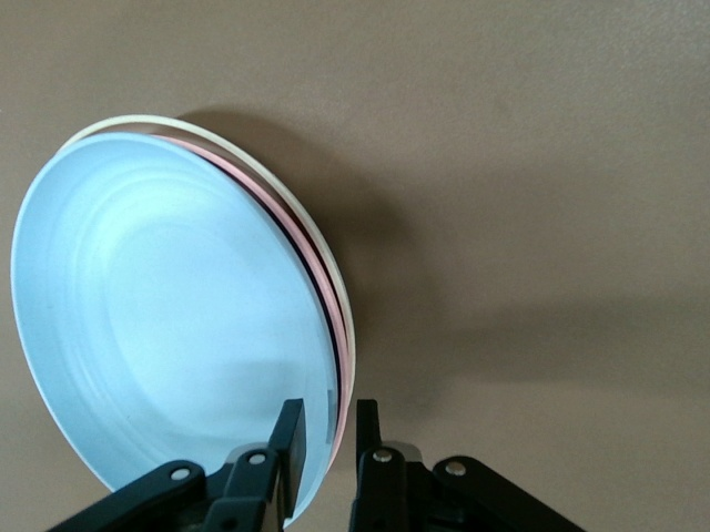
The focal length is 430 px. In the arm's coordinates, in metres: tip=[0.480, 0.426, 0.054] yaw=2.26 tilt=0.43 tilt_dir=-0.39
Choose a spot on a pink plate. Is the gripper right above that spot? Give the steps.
Pink plate: pixel (300, 234)
Spot straight below the gripper: (342, 405)
Gap right in the picture: about -0.019 m
Gap up in the picture: about 0.069 m
Picture right, in the arm's axes = (cos(yaw), sin(yaw)) = (cos(2.26), sin(2.26)) = (-0.636, 0.772)
Picture up, in the arm's axes = (-sin(yaw), cos(yaw)) = (-0.772, -0.636)
Move = gap right * picture right + gap up * picture up = -0.019 * (-0.636, 0.772) + 0.069 * (-0.772, -0.636) = (-0.041, -0.059) m
Goal = tip + move = (0.480, 0.426) + (-0.041, -0.059) = (0.439, 0.367) m
Distance to move = sqrt((-0.041)^2 + (-0.059)^2) = 0.072 m
Lined up (within 0.02 m)? 0.072 >= 0.02, so no
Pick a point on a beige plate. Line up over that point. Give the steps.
Beige plate: pixel (145, 118)
Spot straight below the gripper: (342, 405)
Gap right in the picture: about -0.112 m
Gap up in the picture: about 0.114 m
Picture right, in the arm's axes = (cos(yaw), sin(yaw)) = (cos(2.26), sin(2.26)) = (-0.636, 0.772)
Picture up, in the arm's axes = (-sin(yaw), cos(yaw)) = (-0.772, -0.636)
Move = gap right * picture right + gap up * picture up = -0.112 * (-0.636, 0.772) + 0.114 * (-0.772, -0.636) = (-0.017, -0.159) m
Goal = tip + move = (0.480, 0.426) + (-0.017, -0.159) = (0.463, 0.267) m
Distance to move = sqrt((-0.017)^2 + (-0.159)^2) = 0.160 m
Lined up before the move (within 0.02 m)? 0.160 >= 0.02, so no
